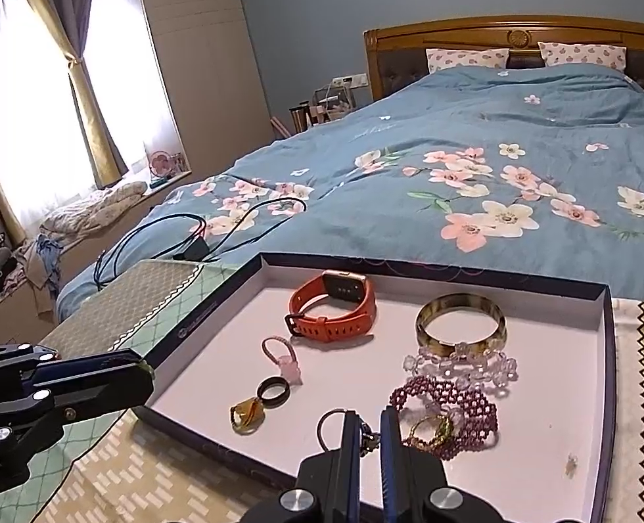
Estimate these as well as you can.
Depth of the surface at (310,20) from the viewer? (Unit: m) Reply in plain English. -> The surface at (310,20) appears at a camera distance of 2.383 meters.
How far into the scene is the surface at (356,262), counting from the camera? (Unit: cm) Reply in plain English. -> Seen from the camera, the surface at (356,262) lies at a depth of 32.7 centimeters.
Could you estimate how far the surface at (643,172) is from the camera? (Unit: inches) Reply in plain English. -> The depth of the surface at (643,172) is 27.1 inches.
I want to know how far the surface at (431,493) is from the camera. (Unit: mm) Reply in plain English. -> The surface at (431,493) has a depth from the camera of 73 millimeters.
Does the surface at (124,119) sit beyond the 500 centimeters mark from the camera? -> no
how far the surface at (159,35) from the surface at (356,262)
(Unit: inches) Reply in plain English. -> In the real scene, the surface at (159,35) and the surface at (356,262) are separated by 99.9 inches, point to point.
